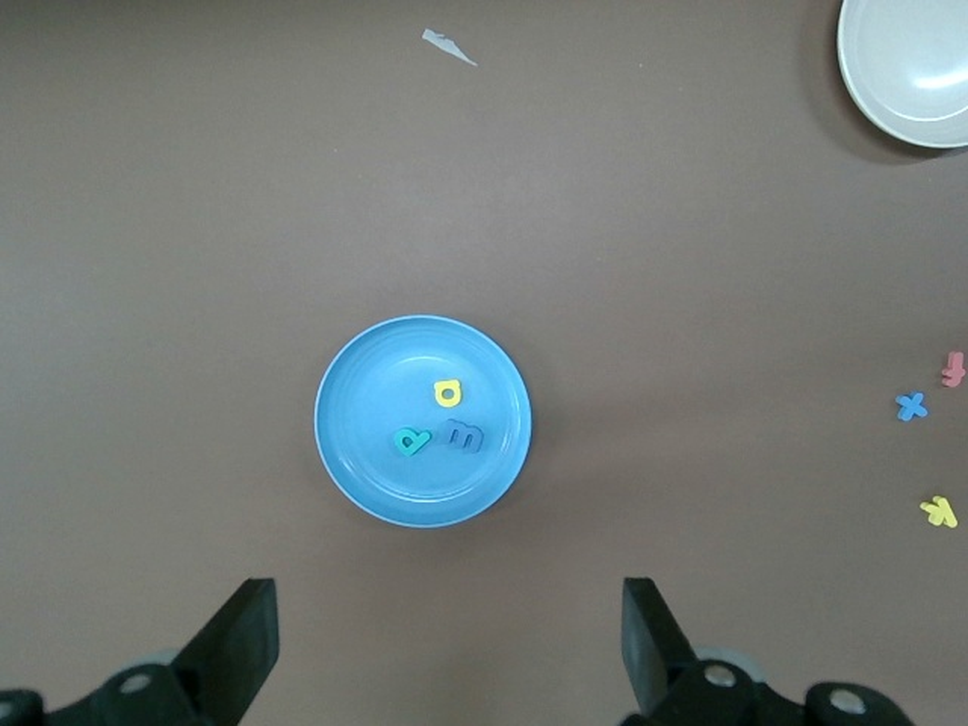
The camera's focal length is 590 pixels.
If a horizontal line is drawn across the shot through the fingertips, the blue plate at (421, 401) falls above it.
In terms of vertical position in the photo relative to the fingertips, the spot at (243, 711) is further down.
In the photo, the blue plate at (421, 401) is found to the left of the gripper.
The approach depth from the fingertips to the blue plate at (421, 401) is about 388 mm.
